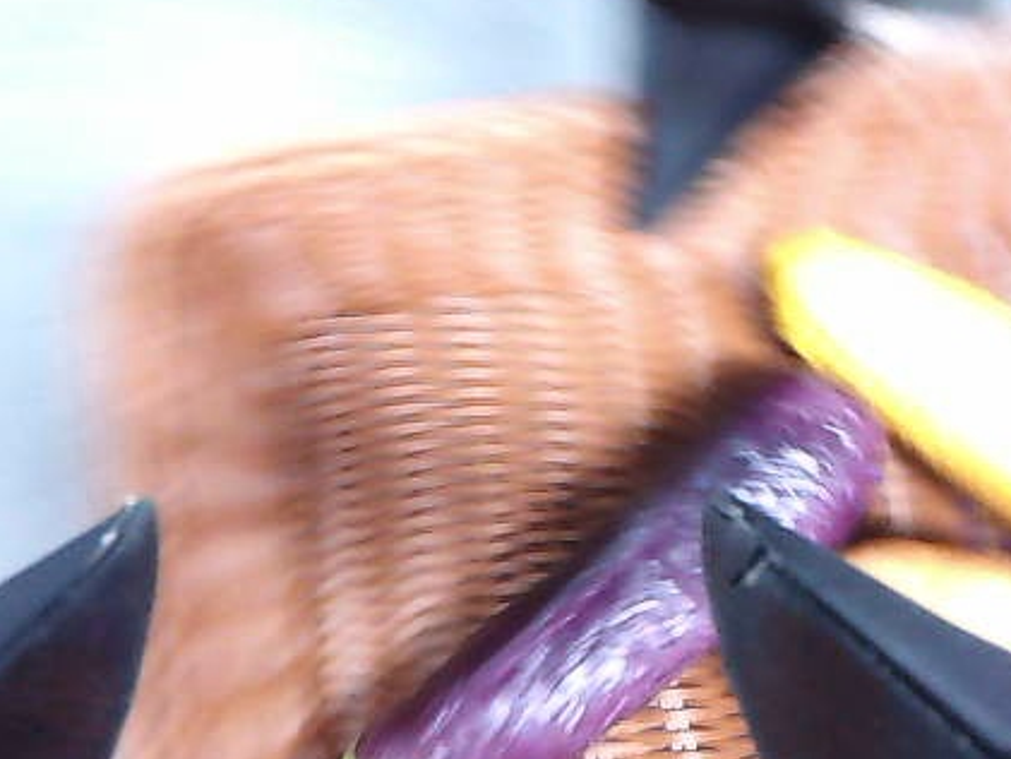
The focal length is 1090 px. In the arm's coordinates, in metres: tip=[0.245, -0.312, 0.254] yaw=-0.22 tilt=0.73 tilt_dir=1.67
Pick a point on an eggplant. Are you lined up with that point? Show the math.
Eggplant: at (630, 625)
Spot straight below the gripper: (583, 601)
Error right in the picture ≈ 0.010 m
Error up in the picture ≈ -0.005 m
Picture right, in the arm's axes = (cos(yaw), sin(yaw)) = (cos(-0.22), sin(-0.22)) = (0.976, -0.218)
Picture up, in the arm's axes = (-sin(yaw), cos(yaw)) = (0.218, 0.976)
Move = error right · picture right + error up · picture up = 0.010 · (0.976, -0.218) + (-0.005) · (0.218, 0.976) = (0.009, -0.007) m
Target = tip + move = (0.245, -0.312) + (0.009, -0.007) = (0.254, -0.319) m
Length of the move = √(0.009² + (-0.007)²) = 0.011 m
Lined up (within 0.02 m)? 0.011 < 0.02, so yes
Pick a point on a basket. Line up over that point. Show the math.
Basket: at (368, 359)
Spot straight below the gripper: (583, 601)
Error right in the picture ≈ -0.053 m
Error up in the picture ≈ 0.063 m
Picture right, in the arm's axes = (cos(yaw), sin(yaw)) = (cos(-0.22), sin(-0.22)) = (0.976, -0.218)
Picture up, in the arm's axes = (-sin(yaw), cos(yaw)) = (0.218, 0.976)
Move = error right · picture right + error up · picture up = -0.053 · (0.976, -0.218) + 0.063 · (0.218, 0.976) = (-0.038, 0.073) m
Target = tip + move = (0.245, -0.312) + (-0.038, 0.073) = (0.207, -0.239) m
Length of the move = √((-0.038)² + 0.073²) = 0.082 m
Lined up before moving (within 0.02 m)? 0.082 ≥ 0.02, so no
